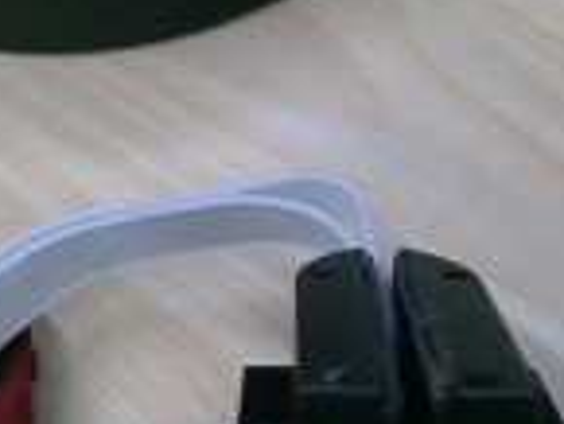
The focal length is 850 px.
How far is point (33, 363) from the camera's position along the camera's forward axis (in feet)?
0.406

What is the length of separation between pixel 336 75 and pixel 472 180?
0.105 ft

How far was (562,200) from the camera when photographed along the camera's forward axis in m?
0.137

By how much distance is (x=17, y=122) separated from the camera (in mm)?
154

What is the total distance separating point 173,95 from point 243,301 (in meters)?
0.047

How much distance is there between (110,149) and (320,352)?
0.079 metres

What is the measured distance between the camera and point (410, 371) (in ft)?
0.280

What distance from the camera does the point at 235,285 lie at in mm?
125

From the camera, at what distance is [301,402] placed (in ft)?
0.248

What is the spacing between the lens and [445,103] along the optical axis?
0.487ft

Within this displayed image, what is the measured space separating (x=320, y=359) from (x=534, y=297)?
0.060m

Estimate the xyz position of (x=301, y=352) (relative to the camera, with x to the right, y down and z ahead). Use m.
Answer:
(0.002, 0.014, 0.081)

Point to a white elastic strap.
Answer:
(138,247)

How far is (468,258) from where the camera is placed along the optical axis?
5.23 inches

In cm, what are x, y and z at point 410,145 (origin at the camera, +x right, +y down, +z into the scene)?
(2.2, -1.1, 14.5)
